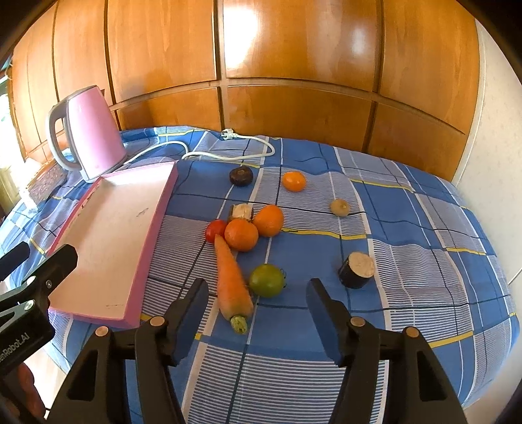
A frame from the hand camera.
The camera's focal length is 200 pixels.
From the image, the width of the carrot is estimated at 1.0 inches.
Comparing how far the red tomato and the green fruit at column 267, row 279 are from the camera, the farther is the red tomato.
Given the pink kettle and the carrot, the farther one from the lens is the pink kettle.
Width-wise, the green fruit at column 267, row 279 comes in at 1.3 inches.
